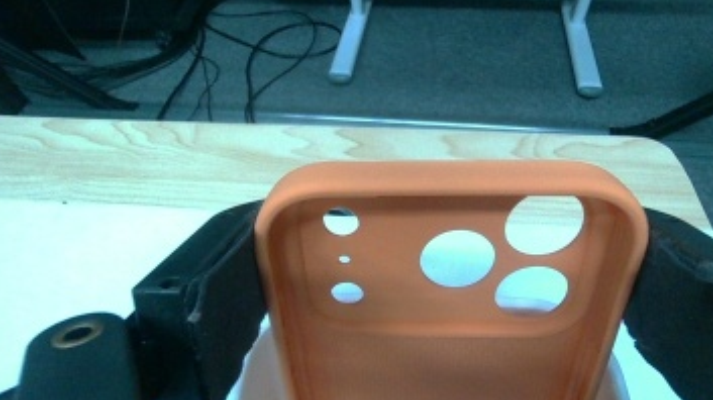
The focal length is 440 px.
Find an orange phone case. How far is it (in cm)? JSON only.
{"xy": [423, 368], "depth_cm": 10.7}
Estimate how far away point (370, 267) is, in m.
0.093
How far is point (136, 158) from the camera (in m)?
0.318
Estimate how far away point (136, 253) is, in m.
0.248
